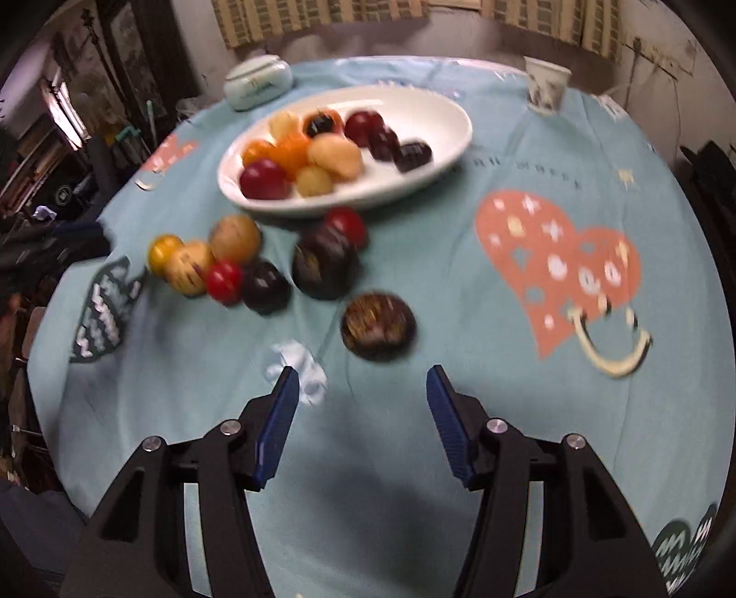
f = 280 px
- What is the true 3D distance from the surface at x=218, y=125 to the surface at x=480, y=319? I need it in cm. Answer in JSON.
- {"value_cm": 51.8}
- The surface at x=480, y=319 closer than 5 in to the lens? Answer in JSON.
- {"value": false}
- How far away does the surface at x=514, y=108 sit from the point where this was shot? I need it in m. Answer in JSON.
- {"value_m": 0.286}
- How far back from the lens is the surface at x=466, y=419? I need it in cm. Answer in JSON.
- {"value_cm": 8.1}
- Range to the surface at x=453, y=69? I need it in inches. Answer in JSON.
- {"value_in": 14.6}
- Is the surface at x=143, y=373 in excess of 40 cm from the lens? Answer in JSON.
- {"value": false}
